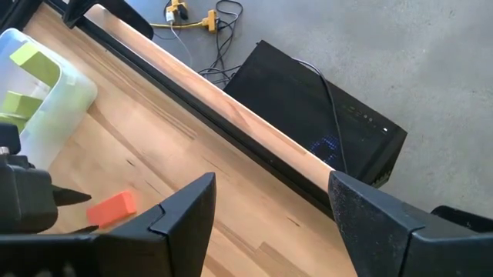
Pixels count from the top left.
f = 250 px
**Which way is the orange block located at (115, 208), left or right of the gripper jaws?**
left

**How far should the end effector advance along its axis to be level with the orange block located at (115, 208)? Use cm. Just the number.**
18.1

